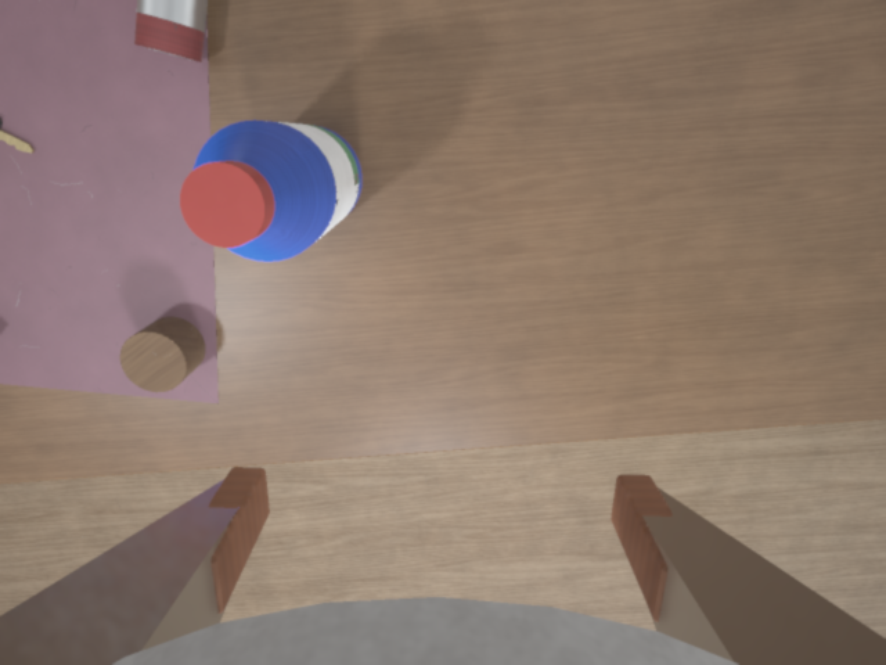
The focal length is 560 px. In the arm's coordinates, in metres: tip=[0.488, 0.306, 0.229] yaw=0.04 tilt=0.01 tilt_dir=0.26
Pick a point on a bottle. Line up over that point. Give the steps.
Bottle: at (270, 187)
Spot straight below the gripper: (440, 252)
Error right in the picture ≈ -0.065 m
Error up in the picture ≈ 0.050 m
Picture right, in the arm's axes = (cos(yaw), sin(yaw)) = (cos(0.04), sin(0.04)) = (0.999, 0.040)
Picture up, in the arm's axes = (-sin(yaw), cos(yaw)) = (-0.040, 0.999)
Move = error right · picture right + error up · picture up = -0.065 · (0.999, 0.040) + 0.050 · (-0.040, 0.999) = (-0.067, 0.047) m
Target = tip + move = (0.488, 0.306) + (-0.067, 0.047) = (0.421, 0.353) m
Distance to move = √((-0.067)² + 0.047²) = 0.082 m
Lined up already (within 0.02 m)? 0.082 ≥ 0.02, so no
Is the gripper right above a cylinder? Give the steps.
Cylinder: at (162, 353)
Spot straight below the gripper: (440, 252)
Error right in the picture ≈ -0.171 m
Error up in the picture ≈ -0.061 m
Picture right, in the arm's axes = (cos(yaw), sin(yaw)) = (cos(0.04), sin(0.04)) = (0.999, 0.040)
Picture up, in the arm's axes = (-sin(yaw), cos(yaw)) = (-0.040, 0.999)
Move = error right · picture right + error up · picture up = -0.171 · (0.999, 0.040) + (-0.061) · (-0.040, 0.999) = (-0.168, -0.068) m
Target = tip + move = (0.488, 0.306) + (-0.168, -0.068) = (0.320, 0.238) m
Distance to move = √((-0.168)² + (-0.068)²) = 0.181 m
Lined up (within 0.02 m)? 0.181 ≥ 0.02, so no
